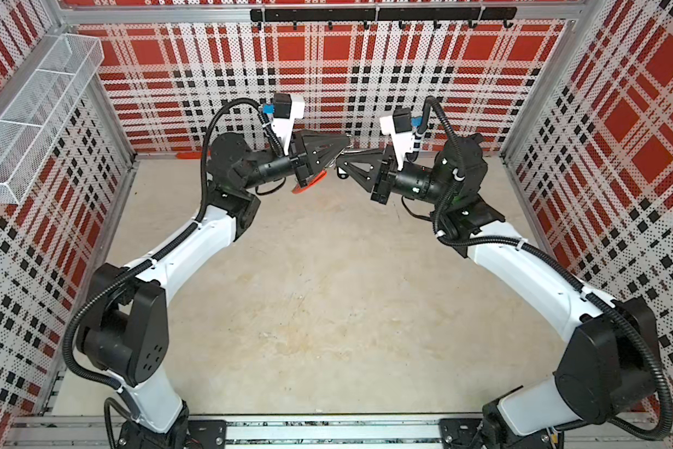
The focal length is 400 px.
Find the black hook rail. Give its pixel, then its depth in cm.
(435, 15), 91.7 cm
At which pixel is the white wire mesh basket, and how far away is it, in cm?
(5, 165), 70.3 cm
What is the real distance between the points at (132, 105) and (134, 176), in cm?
21.2
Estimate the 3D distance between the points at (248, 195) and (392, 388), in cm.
50.8
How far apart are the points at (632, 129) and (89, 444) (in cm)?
123.6
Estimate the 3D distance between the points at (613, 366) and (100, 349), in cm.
57.4
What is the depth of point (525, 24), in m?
0.963
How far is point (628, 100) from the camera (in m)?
0.822
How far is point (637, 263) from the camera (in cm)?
80.3
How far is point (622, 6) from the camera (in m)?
0.839
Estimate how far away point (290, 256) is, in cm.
101.8
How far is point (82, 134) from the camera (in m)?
1.054
